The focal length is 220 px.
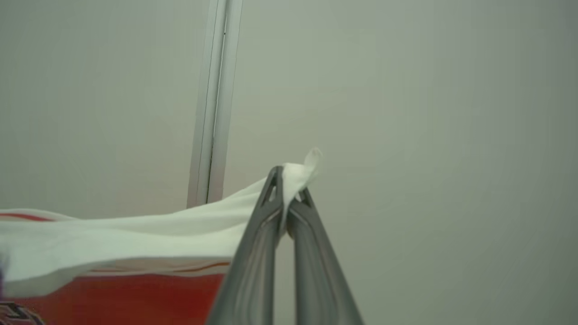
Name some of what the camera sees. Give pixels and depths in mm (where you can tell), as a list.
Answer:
- garment [149,235]
- vertical strip [212,102]: 475 mm

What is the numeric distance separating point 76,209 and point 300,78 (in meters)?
0.54

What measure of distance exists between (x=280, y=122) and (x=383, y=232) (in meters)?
0.31

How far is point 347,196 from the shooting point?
0.46m

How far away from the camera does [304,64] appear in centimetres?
48.1

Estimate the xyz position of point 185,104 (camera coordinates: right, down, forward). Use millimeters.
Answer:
(-223, -120, 480)

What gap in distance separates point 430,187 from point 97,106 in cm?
72.7

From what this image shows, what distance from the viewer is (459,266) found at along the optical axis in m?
0.44

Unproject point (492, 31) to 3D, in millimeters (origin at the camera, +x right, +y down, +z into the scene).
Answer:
(450, -281, 466)

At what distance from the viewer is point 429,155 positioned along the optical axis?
1.515 feet

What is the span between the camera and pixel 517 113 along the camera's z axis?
458 millimetres

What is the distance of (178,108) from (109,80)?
165 mm

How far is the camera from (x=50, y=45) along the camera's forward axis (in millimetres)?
469

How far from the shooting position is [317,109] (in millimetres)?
476

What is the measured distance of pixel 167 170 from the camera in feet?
1.53
